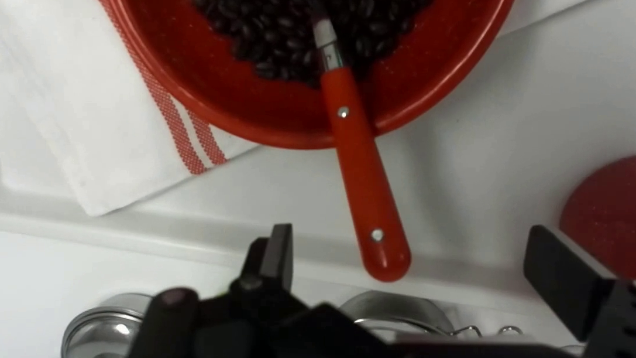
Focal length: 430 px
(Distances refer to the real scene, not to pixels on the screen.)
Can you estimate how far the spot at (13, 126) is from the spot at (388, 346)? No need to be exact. 279 millimetres.
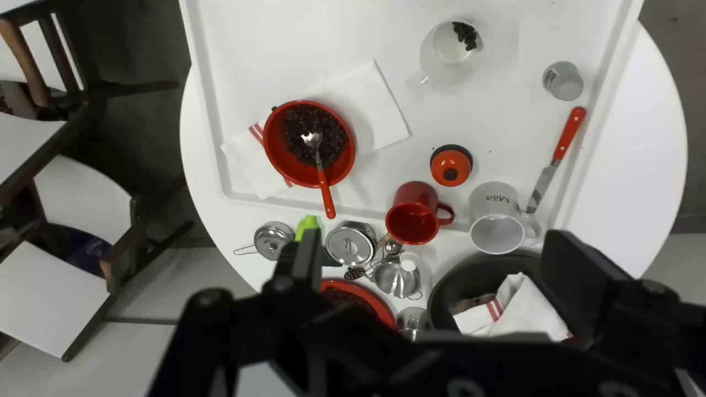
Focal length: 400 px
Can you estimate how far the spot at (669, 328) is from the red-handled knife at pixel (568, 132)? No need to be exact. 594 millimetres.
